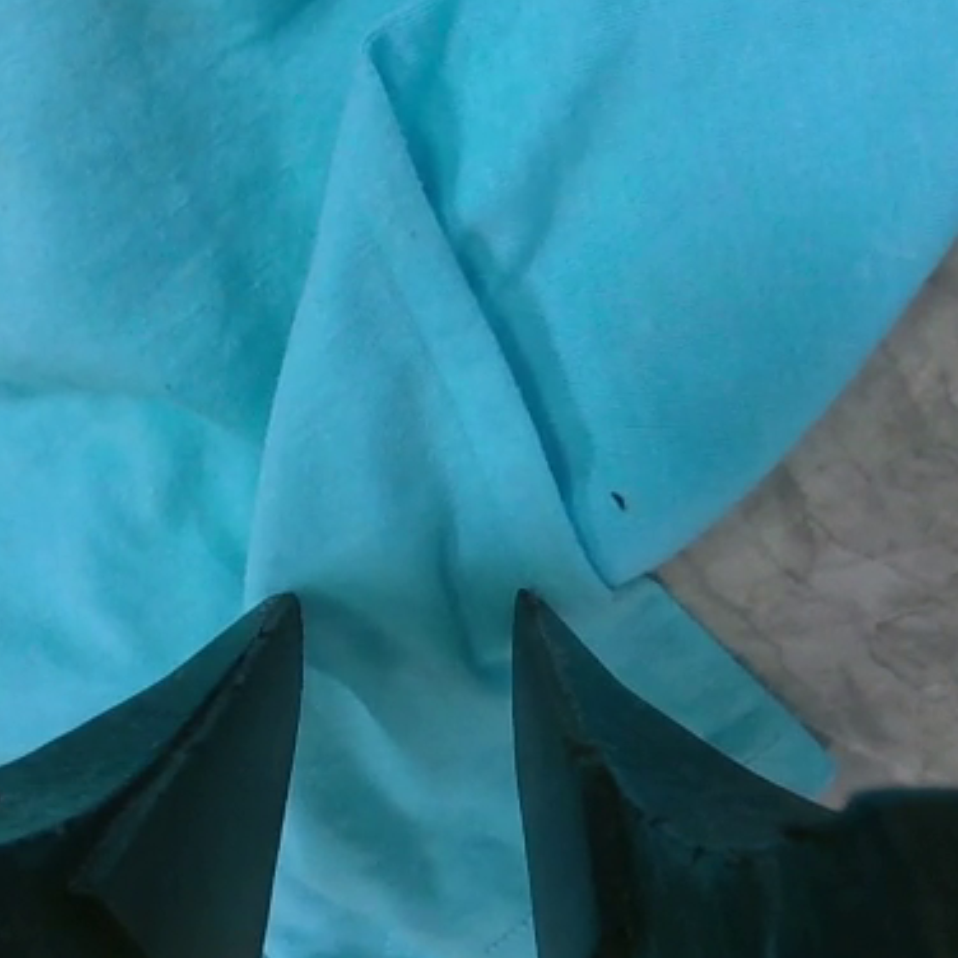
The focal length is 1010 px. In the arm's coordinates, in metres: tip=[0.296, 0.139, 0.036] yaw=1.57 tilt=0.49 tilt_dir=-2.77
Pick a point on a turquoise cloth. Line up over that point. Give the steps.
Turquoise cloth: pixel (108, 266)
Where the gripper would land: (405, 612)
Error right in the picture ~ -0.043 m
Error up in the picture ~ 0.050 m
Picture right, in the arm's axes = (cos(yaw), sin(yaw)) = (cos(1.57), sin(1.57)) = (0.001, 1.000)
Picture up, in the arm's axes = (-sin(yaw), cos(yaw)) = (-1.000, 0.001)
Move = error right * picture right + error up * picture up = -0.043 * (0.001, 1.000) + 0.050 * (-1.000, 0.001) = (-0.050, -0.043) m
New position = tip + move = (0.296, 0.139) + (-0.050, -0.043) = (0.246, 0.096) m
Distance to move = sqrt((-0.050)**2 + (-0.043)**2) = 0.066 m
Lined up already (within 0.02 m)? 0.066 >= 0.02, so no
